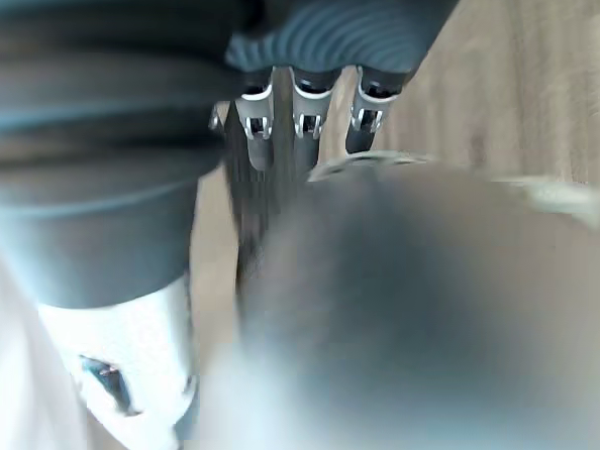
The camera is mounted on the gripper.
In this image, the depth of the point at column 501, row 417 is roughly 6.6 cm.
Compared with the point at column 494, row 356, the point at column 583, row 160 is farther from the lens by 40.2 cm.
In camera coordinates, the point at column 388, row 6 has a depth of 6.7 cm.
